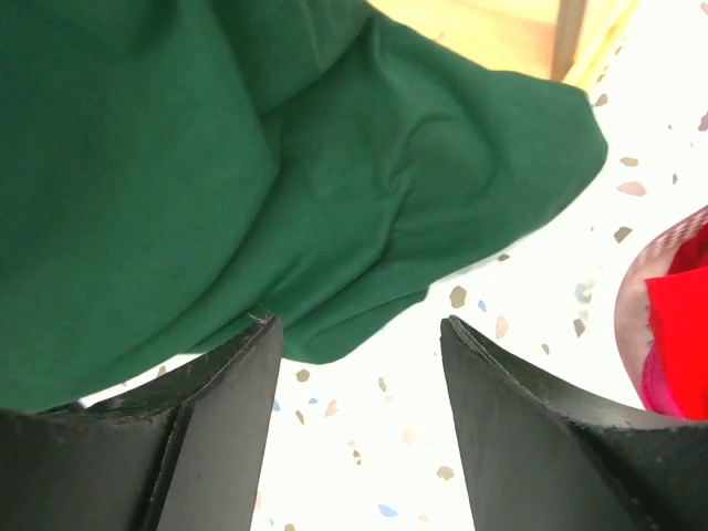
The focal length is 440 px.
how far is the hand from the red garment near (x=677, y=293) at the finger tips
(Unit: m)
Answer:
approx. 0.164m
